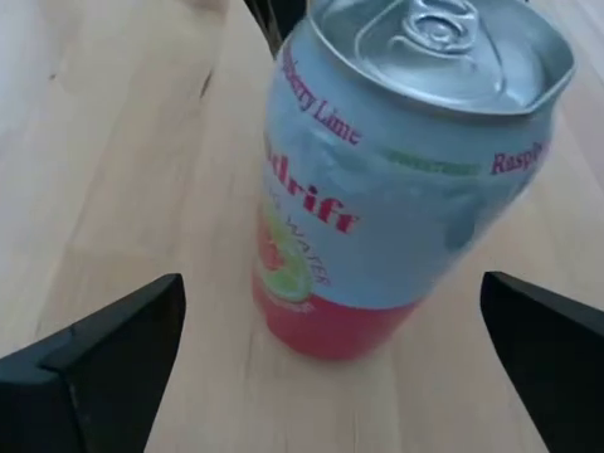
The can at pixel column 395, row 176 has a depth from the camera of 0.086 metres.
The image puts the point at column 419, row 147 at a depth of 0.083 metres.
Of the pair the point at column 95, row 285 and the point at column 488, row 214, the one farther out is the point at column 95, row 285.
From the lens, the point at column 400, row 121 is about 0.081 metres away.
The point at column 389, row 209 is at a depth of 0.091 metres.
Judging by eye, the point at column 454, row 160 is 0.084 metres from the camera.
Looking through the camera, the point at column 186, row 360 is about 0.151 metres away.
